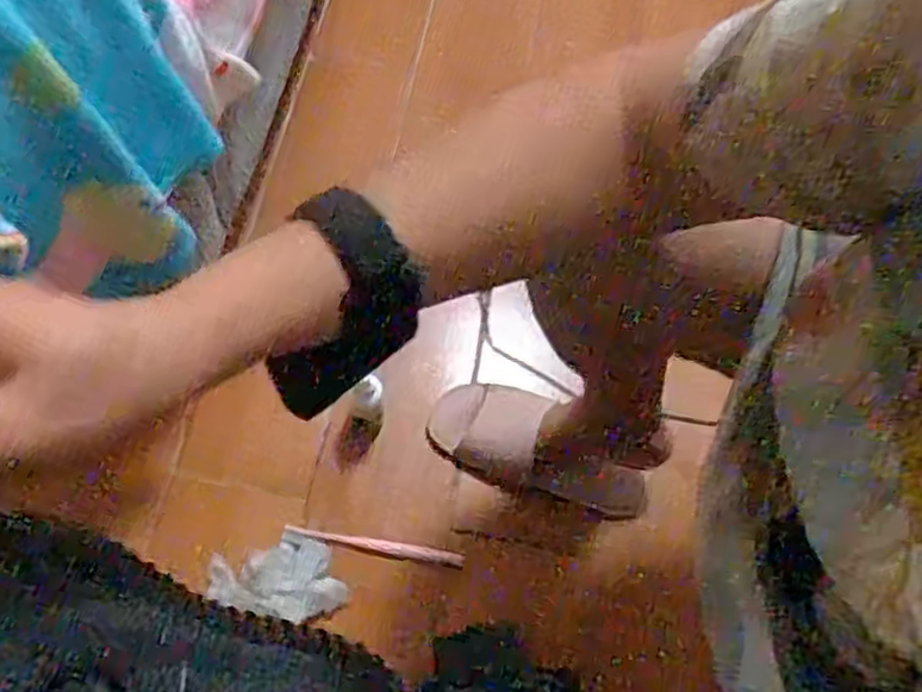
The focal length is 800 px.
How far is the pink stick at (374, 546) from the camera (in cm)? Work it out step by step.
Endpoints: (283, 531), (464, 560)
Real size ≈ 19.1 cm
Size in pixels = sqrt((464 - 283)^2 + (560 - 531)^2) = 183 px
Distance from the camera = focal length * real size / size in pixels = 800 * 19.1 / 183 = 83.5 cm
